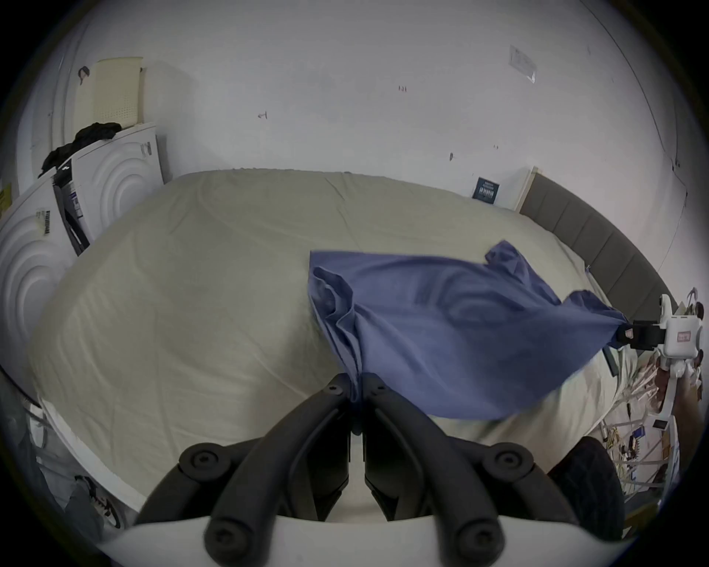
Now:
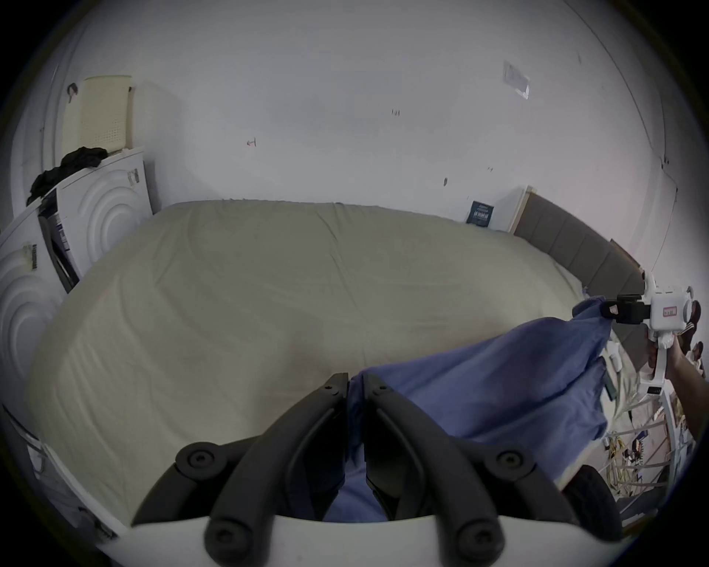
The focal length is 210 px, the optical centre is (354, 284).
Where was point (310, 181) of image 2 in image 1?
[318, 152]
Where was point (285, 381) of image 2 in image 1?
[290, 304]
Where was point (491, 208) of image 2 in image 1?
[496, 186]
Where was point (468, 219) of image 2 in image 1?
[474, 195]
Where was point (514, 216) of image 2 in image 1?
[520, 195]
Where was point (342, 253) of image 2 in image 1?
[348, 209]
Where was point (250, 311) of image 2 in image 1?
[260, 250]
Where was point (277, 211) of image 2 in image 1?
[287, 177]
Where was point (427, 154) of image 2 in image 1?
[433, 130]
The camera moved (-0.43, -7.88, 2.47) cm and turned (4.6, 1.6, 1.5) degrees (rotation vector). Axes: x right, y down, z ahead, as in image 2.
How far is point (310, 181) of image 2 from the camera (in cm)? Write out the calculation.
Match in image 1: (318, 152)
Lens distortion: too large to triangulate
Depth by eye ≈ 90.4 cm
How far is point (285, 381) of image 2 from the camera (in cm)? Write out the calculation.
Match in image 1: (290, 304)
Lens distortion: too large to triangulate
Depth by eye ≈ 26.1 cm
